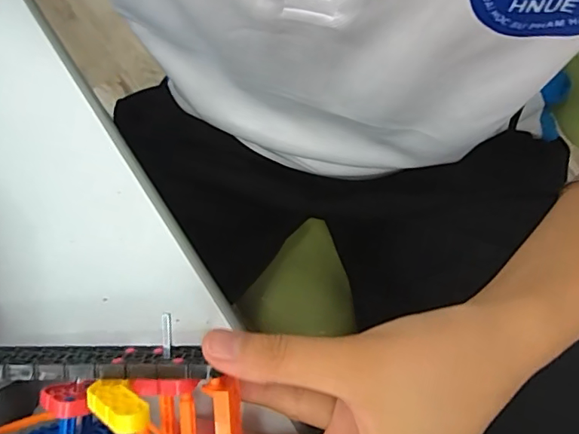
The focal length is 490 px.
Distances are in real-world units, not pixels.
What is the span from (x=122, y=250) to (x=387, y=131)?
0.182 m

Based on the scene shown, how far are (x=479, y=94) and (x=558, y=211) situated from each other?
0.075 meters

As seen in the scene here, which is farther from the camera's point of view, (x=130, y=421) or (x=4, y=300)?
(x=4, y=300)

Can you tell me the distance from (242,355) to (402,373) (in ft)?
0.200

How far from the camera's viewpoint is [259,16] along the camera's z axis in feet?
0.842

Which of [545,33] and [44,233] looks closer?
[545,33]

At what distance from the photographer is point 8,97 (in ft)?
0.936

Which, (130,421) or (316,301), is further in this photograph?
(316,301)

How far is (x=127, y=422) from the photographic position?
0.550 feet

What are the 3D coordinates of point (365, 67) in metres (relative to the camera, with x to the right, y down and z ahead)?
(0.042, -0.082, 0.273)

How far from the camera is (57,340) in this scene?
9.72 inches

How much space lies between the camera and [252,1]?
0.248m

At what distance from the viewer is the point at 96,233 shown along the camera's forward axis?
0.262 metres

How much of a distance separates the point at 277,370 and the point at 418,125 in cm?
18.9

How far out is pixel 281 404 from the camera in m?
0.223

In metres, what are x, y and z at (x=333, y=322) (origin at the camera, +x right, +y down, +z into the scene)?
(0.048, 0.117, 0.543)

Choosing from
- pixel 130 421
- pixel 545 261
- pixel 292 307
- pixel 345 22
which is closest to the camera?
pixel 130 421

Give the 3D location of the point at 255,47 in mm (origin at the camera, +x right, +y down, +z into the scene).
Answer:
(-19, -97, 284)

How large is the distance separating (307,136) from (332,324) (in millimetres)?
252

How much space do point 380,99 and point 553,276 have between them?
142 mm

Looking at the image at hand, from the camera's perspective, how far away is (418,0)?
22.2 centimetres

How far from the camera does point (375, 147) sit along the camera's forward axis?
353 millimetres

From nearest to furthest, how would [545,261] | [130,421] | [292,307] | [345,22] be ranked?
1. [130,421]
2. [545,261]
3. [345,22]
4. [292,307]
